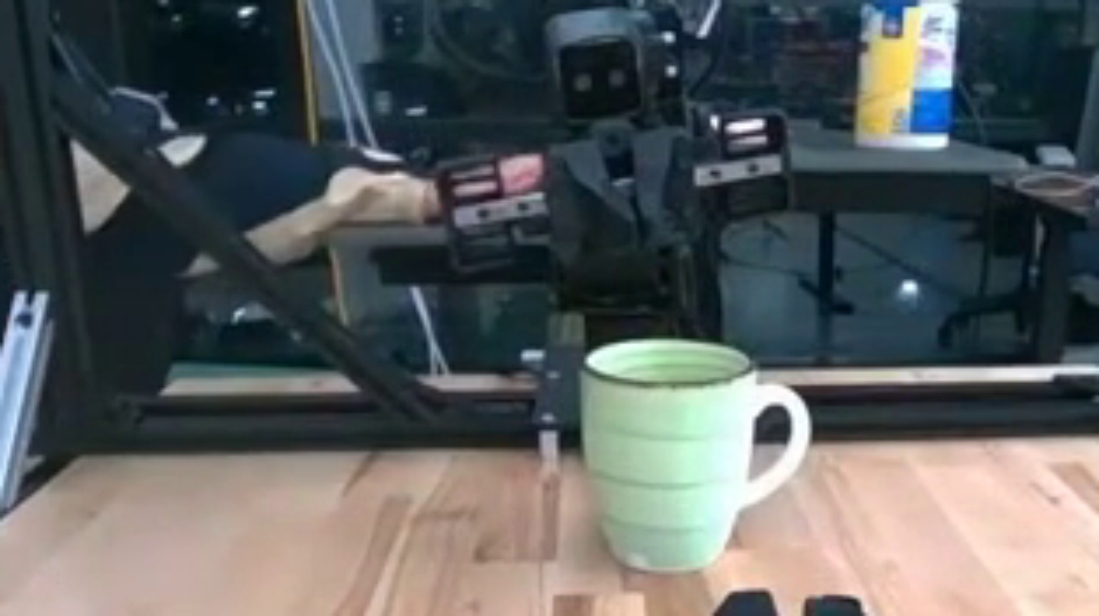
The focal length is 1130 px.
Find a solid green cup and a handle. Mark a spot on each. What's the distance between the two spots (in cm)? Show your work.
Solid green cup: pixel (680, 393), depth ≈ 53.6 cm
Handle: pixel (771, 477), depth ≈ 61.2 cm
Difference across the image ≈ 6.4 cm
Depth difference = 61.2 - 53.6 = 7.6 cm
Distance = √(difference across the image² + depth difference²) = √(6.4² + 7.6²) = 9.9 cm
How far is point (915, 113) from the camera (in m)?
1.36
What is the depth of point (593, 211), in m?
0.56
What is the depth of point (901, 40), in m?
1.33
